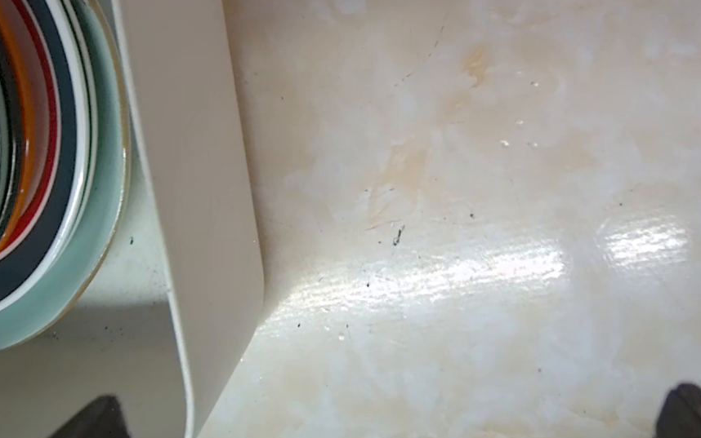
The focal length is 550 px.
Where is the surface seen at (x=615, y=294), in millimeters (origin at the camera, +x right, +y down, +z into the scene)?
(104, 26, 215)

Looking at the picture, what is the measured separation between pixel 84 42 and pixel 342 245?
0.414ft

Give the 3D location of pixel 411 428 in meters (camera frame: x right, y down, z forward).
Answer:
(0.028, 0.083, 0.259)

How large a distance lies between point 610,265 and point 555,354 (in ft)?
0.137

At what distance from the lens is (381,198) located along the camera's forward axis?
228 mm

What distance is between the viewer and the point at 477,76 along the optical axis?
0.202 m

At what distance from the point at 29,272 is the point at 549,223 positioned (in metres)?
0.210

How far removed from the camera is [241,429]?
0.927 ft

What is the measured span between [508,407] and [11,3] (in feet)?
0.805

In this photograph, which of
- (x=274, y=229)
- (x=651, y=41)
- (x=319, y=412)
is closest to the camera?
(x=651, y=41)

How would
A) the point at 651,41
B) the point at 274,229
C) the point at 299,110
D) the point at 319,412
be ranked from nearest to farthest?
the point at 651,41 → the point at 299,110 → the point at 274,229 → the point at 319,412

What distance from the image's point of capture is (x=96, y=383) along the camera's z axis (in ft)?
0.899

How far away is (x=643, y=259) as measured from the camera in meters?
0.208

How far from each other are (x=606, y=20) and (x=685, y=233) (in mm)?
81

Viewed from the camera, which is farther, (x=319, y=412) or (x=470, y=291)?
(x=319, y=412)

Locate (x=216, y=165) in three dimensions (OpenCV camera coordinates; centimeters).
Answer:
(-4.6, -1.9, 19.9)

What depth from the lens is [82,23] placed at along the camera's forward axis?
0.212 metres

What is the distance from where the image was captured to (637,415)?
0.229 metres

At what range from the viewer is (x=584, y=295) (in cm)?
21.9

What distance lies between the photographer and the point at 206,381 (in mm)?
188

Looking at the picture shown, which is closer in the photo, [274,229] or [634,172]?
[634,172]

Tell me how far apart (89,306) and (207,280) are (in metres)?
0.122
